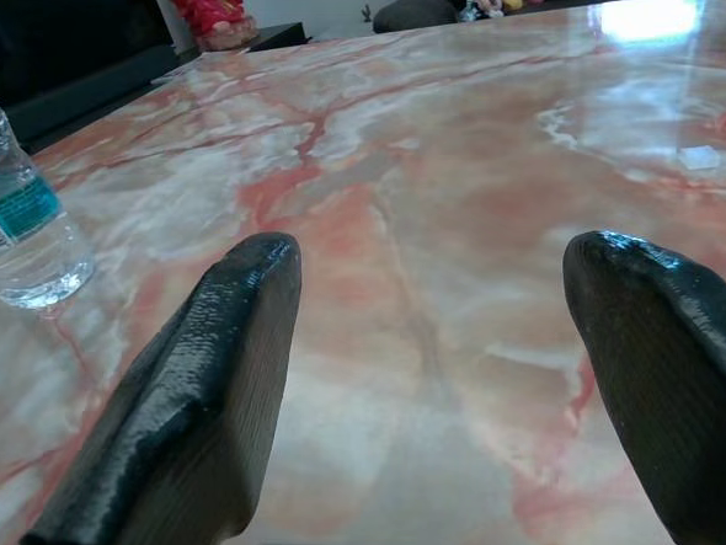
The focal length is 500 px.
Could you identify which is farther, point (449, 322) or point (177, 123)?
point (177, 123)

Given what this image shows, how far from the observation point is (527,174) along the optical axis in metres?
0.280

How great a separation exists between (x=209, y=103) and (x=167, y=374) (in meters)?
0.556

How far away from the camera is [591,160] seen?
27.9 centimetres

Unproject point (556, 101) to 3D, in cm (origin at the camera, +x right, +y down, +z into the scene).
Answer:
(13.7, -12.1, 35.4)

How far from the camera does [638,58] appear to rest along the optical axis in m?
0.392

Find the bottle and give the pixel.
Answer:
[14, 225]

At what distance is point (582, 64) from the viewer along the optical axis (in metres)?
0.407

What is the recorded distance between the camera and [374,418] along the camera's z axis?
167mm

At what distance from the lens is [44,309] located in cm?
26.8

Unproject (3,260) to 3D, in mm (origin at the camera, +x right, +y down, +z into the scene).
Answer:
(-179, -6, 245)

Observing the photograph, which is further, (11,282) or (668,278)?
(11,282)

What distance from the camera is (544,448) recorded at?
5.80 inches

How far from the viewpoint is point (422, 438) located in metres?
0.158

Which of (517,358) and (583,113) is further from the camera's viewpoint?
(583,113)

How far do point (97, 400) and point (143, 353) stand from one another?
0.545ft

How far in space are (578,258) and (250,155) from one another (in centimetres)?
33.5

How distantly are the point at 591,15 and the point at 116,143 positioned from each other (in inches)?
20.07
